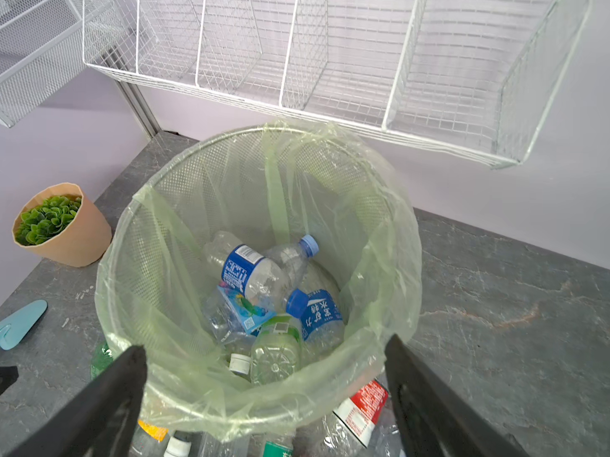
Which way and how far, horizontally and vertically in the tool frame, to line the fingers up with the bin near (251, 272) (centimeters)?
left by 1.5, down by 15.2
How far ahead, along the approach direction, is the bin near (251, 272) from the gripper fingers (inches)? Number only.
8.8
